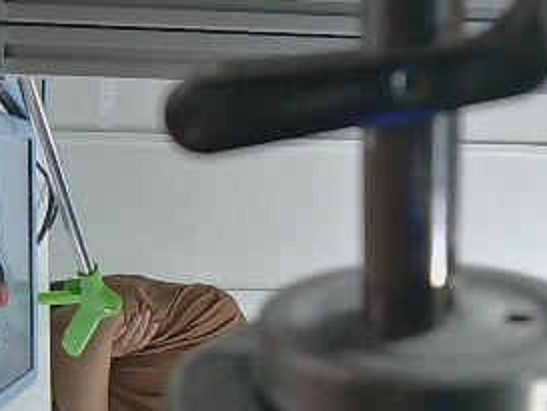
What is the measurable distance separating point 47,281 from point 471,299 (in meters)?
1.13

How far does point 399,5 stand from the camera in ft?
0.54

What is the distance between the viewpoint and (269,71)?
15.9 centimetres

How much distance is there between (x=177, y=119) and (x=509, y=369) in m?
0.07

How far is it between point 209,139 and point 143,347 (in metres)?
1.44

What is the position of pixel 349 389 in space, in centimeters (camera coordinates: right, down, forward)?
(1.3, 3.1, 15.5)

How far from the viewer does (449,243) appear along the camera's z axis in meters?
0.17

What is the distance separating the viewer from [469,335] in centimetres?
16.7

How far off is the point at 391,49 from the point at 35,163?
95.4 cm

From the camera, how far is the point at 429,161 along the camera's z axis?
16.6 cm

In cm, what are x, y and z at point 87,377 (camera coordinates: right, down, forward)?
(-29.5, 27.3, 146.9)

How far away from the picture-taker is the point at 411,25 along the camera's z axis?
0.17 m

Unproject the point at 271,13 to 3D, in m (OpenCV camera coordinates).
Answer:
(-0.001, -0.115, 0.564)

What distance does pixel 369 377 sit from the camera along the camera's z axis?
0.15 metres

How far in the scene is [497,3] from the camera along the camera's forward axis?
0.57 m

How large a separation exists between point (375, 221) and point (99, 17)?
426 millimetres

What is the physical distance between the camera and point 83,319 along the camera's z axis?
1.16 metres
